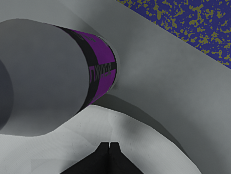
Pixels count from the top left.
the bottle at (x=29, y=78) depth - 75 mm.
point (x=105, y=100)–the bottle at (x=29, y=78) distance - 118 mm.
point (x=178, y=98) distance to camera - 179 mm.
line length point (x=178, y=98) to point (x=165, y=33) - 49 mm.
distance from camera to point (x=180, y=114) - 181 mm.
